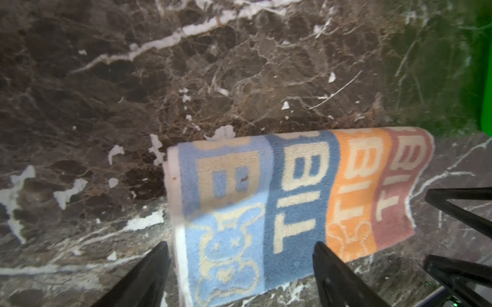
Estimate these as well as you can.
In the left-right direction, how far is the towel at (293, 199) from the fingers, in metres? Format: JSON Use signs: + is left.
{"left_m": -0.044}
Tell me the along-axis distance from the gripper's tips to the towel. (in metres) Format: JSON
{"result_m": 0.045}
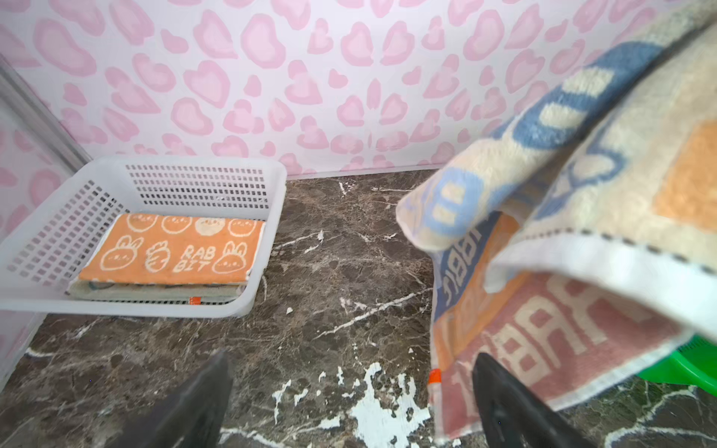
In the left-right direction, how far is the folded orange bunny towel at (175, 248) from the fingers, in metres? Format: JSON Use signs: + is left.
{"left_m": 0.282}
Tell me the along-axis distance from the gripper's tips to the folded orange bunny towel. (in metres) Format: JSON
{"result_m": 0.296}
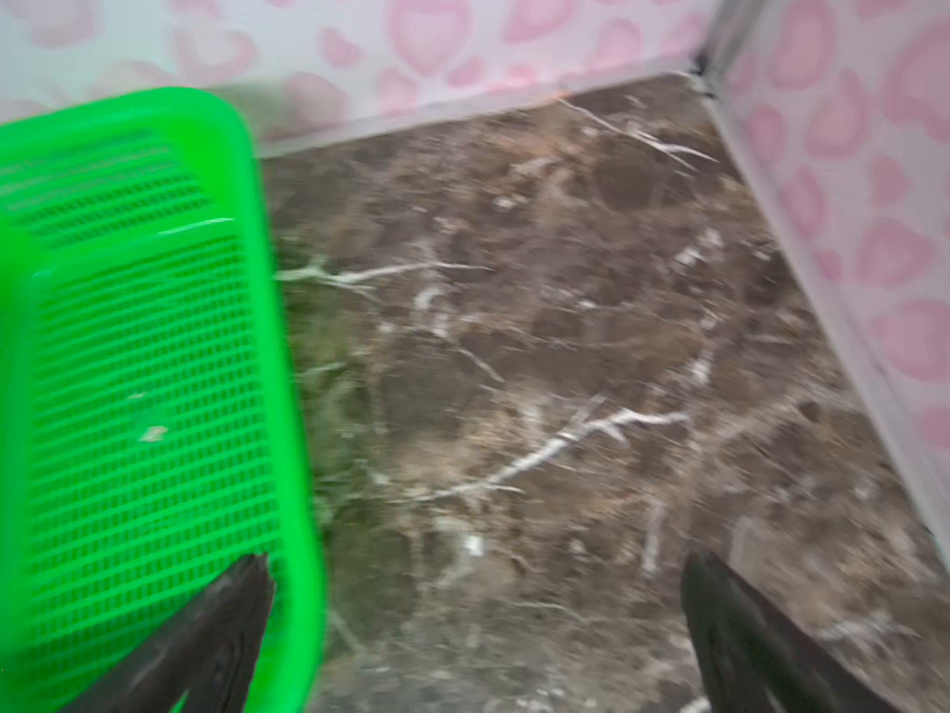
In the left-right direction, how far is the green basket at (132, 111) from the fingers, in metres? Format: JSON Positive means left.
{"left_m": 0.230}
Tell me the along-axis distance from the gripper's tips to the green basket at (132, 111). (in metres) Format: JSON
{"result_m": 0.265}
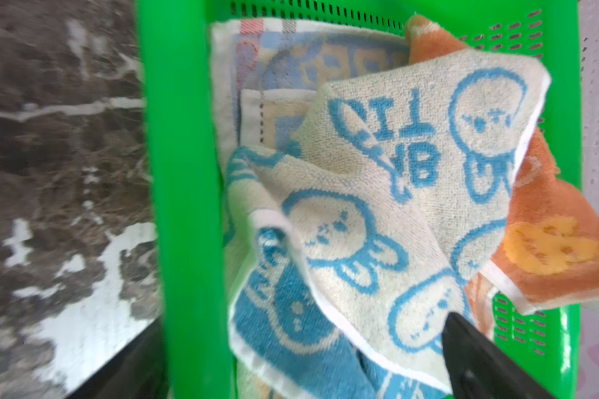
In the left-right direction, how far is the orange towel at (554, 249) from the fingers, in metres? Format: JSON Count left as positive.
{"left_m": -0.172}
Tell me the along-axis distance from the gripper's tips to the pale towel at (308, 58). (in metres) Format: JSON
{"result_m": 0.122}
